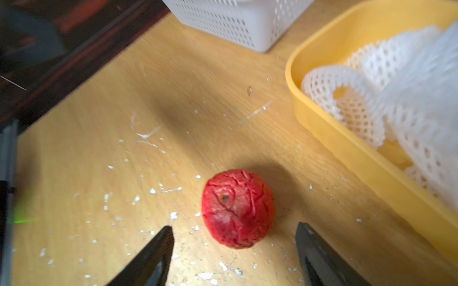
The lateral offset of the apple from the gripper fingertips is 0.004 meters right.
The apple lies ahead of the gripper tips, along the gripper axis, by 0.026 meters.
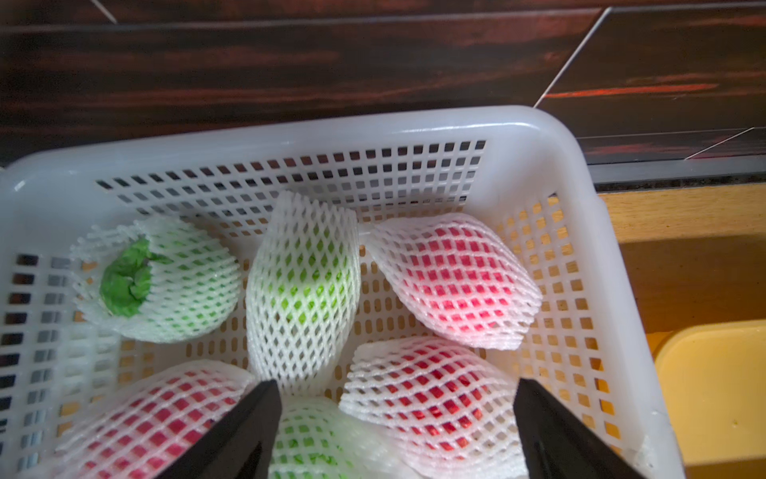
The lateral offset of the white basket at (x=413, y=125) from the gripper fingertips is 0.013 meters right.
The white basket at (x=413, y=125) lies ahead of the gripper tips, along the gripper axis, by 0.111 meters.
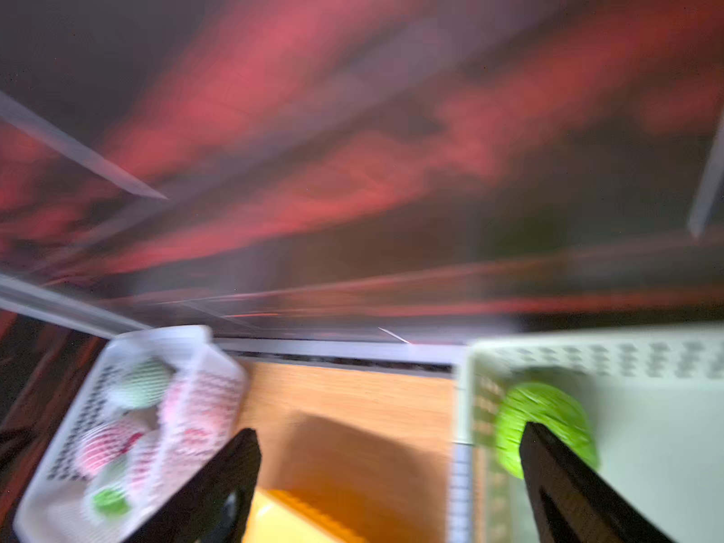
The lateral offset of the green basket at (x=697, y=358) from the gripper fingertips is 0.188 meters right.
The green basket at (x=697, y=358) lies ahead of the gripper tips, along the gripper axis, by 0.081 meters.
